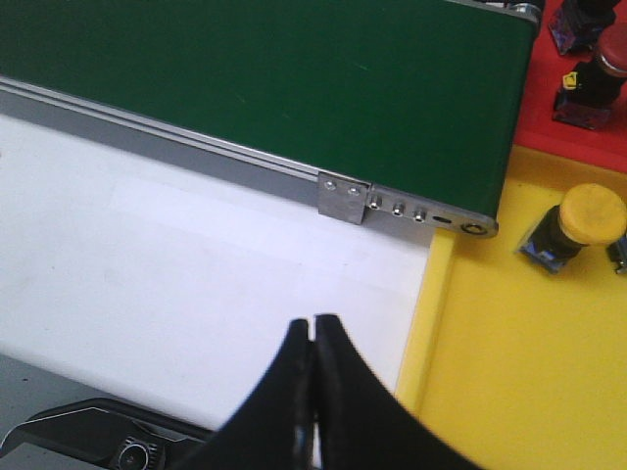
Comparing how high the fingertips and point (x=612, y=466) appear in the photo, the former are higher.
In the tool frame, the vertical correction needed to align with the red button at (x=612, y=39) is 72 mm up.
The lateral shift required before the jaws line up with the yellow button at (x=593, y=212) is 159 mm to the right.
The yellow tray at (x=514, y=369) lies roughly 255 mm from the fingertips.
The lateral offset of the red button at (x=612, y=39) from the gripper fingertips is 195 mm to the right.
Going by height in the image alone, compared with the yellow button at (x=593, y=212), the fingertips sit lower.
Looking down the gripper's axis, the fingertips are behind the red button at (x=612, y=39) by 247 mm.
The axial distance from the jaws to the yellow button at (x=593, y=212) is 169 mm.
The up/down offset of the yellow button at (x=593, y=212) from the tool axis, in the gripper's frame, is 22 mm down.
